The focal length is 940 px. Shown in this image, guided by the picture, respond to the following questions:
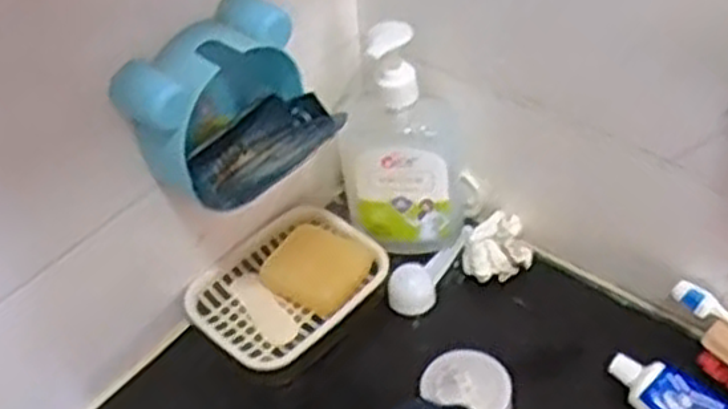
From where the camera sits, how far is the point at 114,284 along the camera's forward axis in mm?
654

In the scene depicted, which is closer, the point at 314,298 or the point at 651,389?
the point at 651,389

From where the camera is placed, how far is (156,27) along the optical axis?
64.8 cm

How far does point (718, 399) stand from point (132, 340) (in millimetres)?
399

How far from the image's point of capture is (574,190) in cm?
67.8

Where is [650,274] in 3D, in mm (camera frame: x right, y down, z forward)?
(208, 51, 673)

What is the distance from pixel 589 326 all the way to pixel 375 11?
0.28 meters

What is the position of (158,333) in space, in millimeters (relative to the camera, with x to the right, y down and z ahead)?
(-145, 92, 671)

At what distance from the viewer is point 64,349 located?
2.095ft

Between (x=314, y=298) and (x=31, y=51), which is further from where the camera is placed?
(x=314, y=298)

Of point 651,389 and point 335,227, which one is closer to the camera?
point 651,389

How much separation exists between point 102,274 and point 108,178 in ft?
0.21

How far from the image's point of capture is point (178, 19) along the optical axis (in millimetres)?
656

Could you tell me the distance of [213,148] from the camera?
62.7 cm

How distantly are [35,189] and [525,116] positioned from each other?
0.34m

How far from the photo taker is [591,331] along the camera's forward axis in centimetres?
68.7

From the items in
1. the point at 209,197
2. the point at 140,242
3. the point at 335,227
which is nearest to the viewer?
the point at 209,197

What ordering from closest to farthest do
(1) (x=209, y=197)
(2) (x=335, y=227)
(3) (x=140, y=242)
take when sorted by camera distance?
(1) (x=209, y=197)
(3) (x=140, y=242)
(2) (x=335, y=227)

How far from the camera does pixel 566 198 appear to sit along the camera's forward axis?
690 mm

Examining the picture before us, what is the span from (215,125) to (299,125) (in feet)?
0.18

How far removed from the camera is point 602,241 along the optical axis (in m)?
0.69

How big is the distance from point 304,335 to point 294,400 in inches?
2.12

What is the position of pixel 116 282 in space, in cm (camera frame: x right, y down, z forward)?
(-17.0, 5.3, 65.3)
